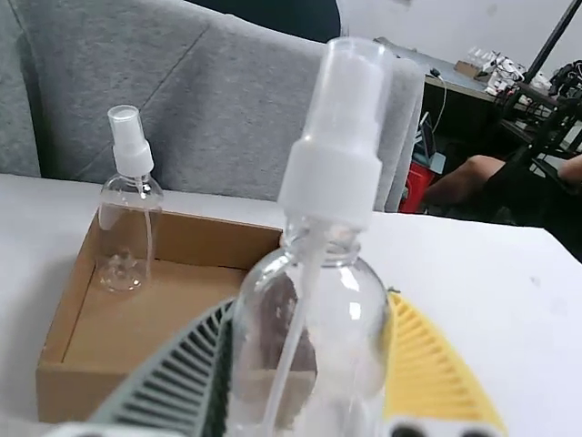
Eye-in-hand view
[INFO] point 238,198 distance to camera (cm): 47.9
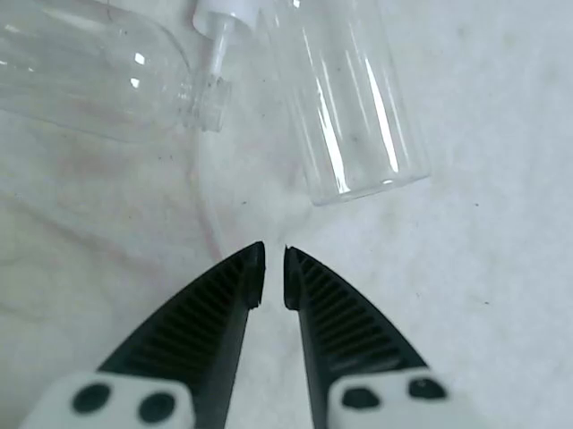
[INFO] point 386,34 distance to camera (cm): 18.1
